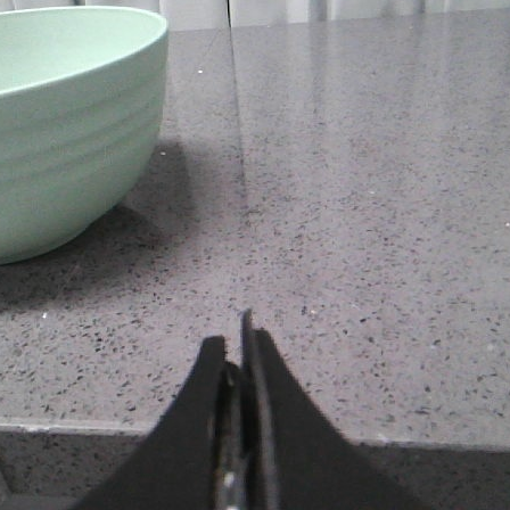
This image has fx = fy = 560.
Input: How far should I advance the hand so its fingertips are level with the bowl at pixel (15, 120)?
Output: 10.4 centimetres.
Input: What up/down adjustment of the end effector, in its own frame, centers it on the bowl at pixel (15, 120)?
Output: Up: 3.5 centimetres.
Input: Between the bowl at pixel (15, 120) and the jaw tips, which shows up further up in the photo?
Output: The bowl at pixel (15, 120).
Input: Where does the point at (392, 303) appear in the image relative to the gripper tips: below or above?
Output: Above.
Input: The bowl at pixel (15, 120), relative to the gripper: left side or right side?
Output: Left.
